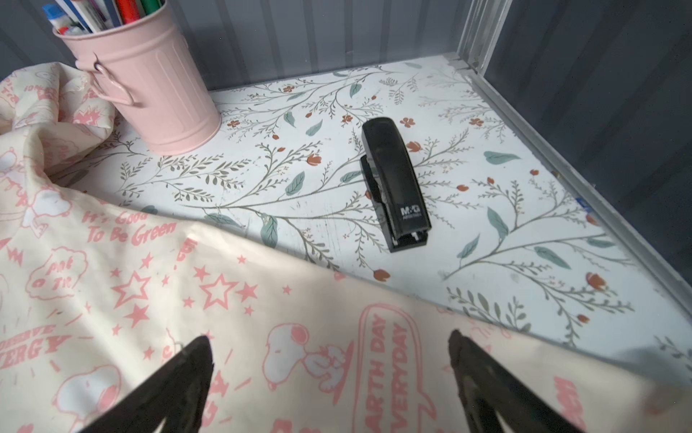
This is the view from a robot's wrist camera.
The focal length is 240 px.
What would a ruler say the black stapler is, lengthwise? In meters, please. Tell me briefly. Answer: About 0.108 m.
Give me the depth of the black stapler. In meters, please. Answer in a sentence. Answer: That's 0.185 m.
